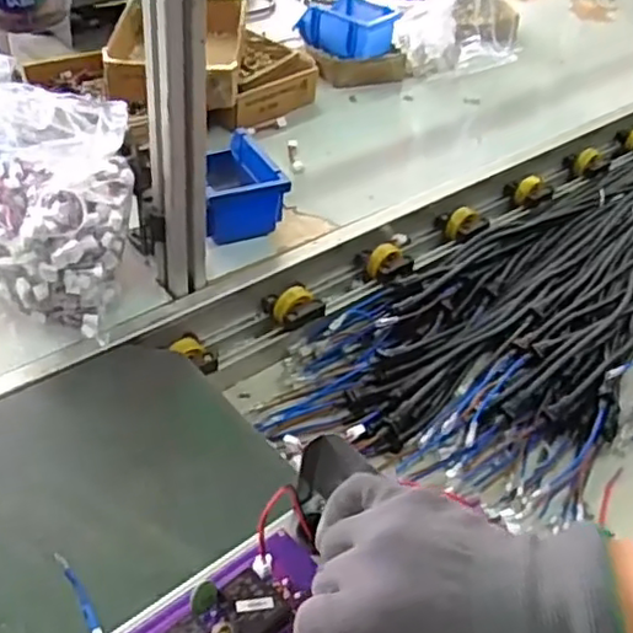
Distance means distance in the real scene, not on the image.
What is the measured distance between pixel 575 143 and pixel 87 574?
0.942m

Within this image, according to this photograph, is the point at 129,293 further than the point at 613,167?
No

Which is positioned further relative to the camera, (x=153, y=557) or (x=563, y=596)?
(x=153, y=557)

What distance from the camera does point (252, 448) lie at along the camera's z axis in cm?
63.2

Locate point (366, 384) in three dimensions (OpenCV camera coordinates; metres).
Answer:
(0.053, 0.071, 0.785)

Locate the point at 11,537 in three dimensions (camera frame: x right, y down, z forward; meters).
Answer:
(-0.232, 0.168, 0.562)

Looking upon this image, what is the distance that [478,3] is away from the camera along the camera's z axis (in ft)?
4.118

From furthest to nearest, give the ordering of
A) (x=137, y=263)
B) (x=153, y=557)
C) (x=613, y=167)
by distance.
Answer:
(x=613, y=167) → (x=137, y=263) → (x=153, y=557)

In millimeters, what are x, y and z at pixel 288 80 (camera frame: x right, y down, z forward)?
(-42, -346, 1090)

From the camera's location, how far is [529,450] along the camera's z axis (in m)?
0.765

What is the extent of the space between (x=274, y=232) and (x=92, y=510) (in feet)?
1.337

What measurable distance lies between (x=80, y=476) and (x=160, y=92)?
330mm

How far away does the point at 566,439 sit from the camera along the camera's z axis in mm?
775

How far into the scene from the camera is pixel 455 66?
1.249m

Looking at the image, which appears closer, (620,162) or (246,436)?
(246,436)

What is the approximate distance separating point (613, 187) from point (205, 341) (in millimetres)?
672

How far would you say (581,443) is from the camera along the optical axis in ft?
2.541

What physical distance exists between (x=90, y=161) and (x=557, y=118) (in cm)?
103.1

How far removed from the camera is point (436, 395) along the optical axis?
813mm

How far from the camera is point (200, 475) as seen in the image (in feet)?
1.990

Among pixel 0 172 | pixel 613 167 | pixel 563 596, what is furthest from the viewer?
pixel 613 167

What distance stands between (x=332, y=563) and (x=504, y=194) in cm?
82.9

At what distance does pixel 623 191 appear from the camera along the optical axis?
1104 millimetres
